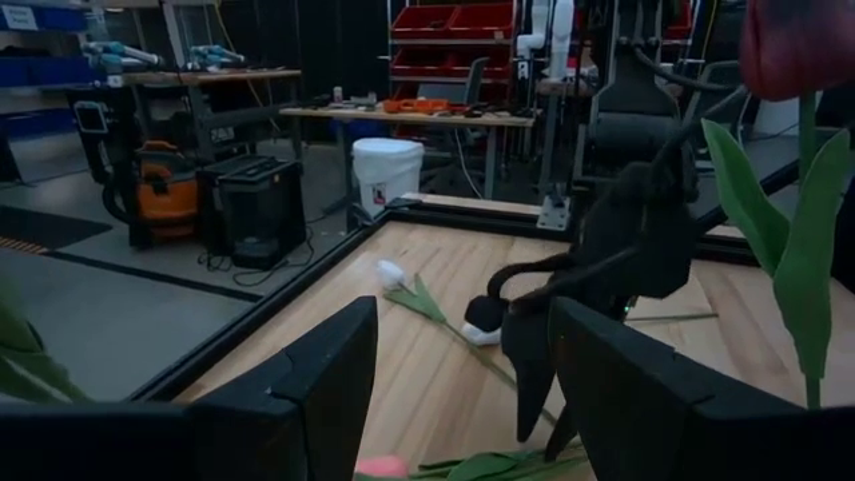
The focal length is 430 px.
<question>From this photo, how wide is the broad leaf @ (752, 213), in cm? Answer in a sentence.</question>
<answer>It's about 1.7 centimeters across.</answer>
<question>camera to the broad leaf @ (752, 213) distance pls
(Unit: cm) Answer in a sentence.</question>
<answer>The camera is 17.7 centimeters from the broad leaf @ (752, 213).</answer>
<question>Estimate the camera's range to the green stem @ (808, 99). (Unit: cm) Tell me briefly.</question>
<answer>Estimated at 15.4 centimeters.</answer>
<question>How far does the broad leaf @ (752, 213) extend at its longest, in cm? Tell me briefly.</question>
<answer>Somewhere around 6.0 centimeters.</answer>
